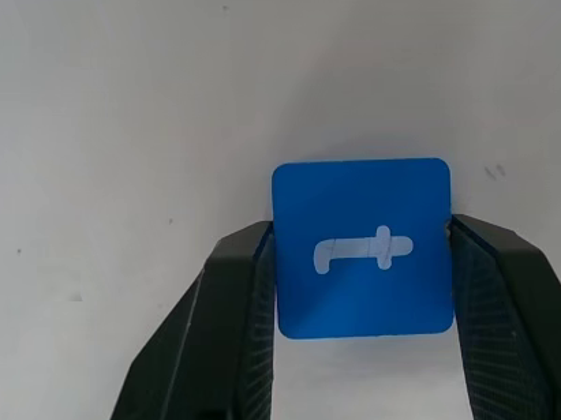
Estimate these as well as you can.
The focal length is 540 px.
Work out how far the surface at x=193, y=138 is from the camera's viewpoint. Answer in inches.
Looks like 4.3 inches.
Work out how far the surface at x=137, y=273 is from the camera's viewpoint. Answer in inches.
Looks like 4.4 inches.
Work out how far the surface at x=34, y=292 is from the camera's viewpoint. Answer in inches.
Looks like 4.5 inches.
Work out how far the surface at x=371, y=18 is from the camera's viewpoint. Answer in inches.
Looks like 4.0 inches.
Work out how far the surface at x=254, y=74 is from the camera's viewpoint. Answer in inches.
Looks like 4.2 inches.
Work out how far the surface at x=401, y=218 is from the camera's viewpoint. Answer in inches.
Looks like 3.6 inches.
